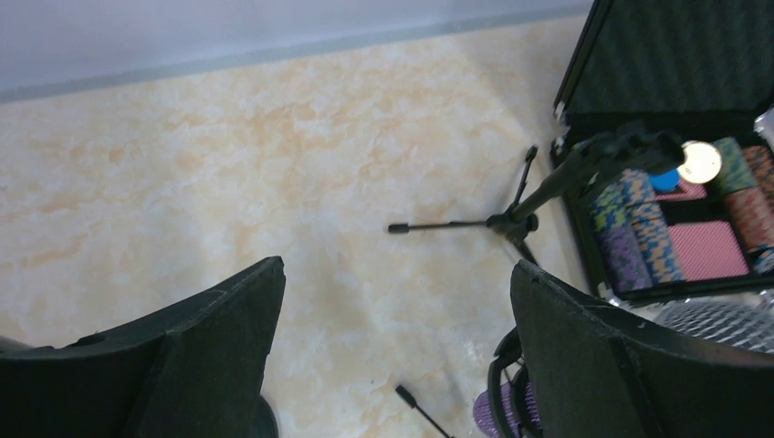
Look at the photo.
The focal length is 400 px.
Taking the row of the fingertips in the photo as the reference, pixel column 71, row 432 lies below it.
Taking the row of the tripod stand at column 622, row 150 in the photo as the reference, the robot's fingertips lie below it.
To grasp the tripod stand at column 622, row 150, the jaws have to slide right.
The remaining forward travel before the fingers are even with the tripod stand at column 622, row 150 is 4.9 inches.
